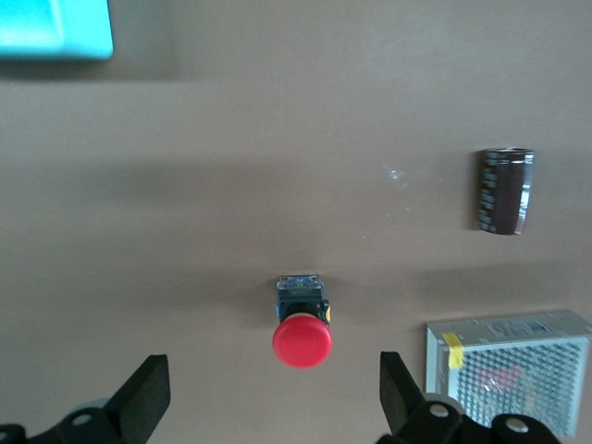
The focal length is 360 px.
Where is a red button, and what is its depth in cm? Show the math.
Location: (302, 341)
Edges: (273, 342), (331, 342)
Apparent size = 331 - 273 = 58 px
Real size ~ 3.7 cm
Distance = focal length * real size / apparent size = 360 * 3.7 / 58 = 23.0 cm
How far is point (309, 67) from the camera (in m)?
0.251
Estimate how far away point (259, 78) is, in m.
0.252
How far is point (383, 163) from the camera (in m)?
0.272
